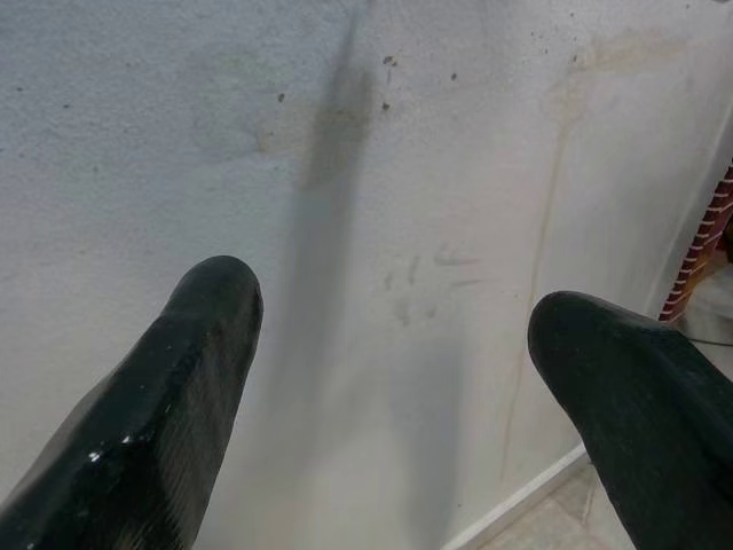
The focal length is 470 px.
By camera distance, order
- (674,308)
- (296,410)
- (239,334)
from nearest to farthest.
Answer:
(239,334) → (296,410) → (674,308)

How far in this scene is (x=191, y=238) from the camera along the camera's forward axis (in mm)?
277

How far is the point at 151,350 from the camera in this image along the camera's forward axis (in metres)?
0.067

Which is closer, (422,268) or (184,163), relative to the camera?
(184,163)

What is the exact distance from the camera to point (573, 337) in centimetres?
9.0

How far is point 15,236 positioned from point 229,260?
0.193m

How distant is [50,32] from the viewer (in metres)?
0.198

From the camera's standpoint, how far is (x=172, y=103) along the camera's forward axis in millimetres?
237

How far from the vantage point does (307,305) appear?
1.166 feet

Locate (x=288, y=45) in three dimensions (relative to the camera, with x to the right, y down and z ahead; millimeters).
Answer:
(-46, -125, 256)

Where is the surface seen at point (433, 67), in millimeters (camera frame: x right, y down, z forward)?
(42, -139, 317)

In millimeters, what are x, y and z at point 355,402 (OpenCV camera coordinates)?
(-16, 126, 447)

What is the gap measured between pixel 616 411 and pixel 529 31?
35.1 centimetres

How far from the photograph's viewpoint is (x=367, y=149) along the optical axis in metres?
0.319

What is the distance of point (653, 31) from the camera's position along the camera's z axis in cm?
43.0

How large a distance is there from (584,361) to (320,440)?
0.396 m

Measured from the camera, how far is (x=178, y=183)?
0.843 feet

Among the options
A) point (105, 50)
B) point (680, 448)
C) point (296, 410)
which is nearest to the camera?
point (680, 448)

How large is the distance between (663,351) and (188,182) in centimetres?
24.8

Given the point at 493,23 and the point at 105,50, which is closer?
the point at 105,50

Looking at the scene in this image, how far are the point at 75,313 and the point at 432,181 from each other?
257 mm

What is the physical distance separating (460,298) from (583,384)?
0.380m

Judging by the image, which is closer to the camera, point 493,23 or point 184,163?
point 184,163
